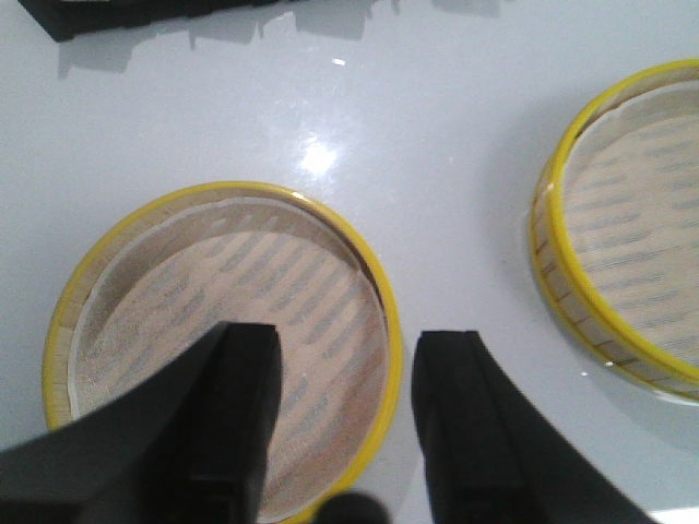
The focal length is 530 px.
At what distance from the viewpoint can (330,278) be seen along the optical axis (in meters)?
0.372

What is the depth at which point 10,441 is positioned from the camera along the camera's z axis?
385 mm

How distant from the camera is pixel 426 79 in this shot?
0.443 m

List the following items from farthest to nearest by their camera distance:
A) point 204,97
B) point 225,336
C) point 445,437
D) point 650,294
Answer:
1. point 204,97
2. point 650,294
3. point 225,336
4. point 445,437

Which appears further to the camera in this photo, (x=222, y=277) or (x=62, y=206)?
(x=62, y=206)

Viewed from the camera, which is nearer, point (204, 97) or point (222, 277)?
point (222, 277)

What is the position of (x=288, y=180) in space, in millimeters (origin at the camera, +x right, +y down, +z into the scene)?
(-49, -45, 426)

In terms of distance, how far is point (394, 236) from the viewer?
403 mm

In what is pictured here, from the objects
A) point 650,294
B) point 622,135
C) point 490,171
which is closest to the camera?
point 650,294

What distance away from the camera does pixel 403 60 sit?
45.1 cm

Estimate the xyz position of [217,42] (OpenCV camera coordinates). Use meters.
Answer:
(-0.117, -0.172, 0.475)

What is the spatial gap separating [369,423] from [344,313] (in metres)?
0.072

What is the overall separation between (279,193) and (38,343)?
0.719ft

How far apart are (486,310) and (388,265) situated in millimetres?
77

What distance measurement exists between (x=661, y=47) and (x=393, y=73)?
0.213 metres

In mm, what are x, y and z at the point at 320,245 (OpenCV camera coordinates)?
(-21, 5, 377)

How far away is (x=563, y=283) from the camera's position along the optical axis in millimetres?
334

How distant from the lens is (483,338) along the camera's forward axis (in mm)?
372

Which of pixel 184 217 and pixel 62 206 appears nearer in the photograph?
pixel 184 217

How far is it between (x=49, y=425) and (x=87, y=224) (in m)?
0.167

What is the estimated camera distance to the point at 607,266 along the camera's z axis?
347 mm

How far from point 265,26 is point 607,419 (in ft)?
1.337

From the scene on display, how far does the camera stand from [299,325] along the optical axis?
1.210 feet
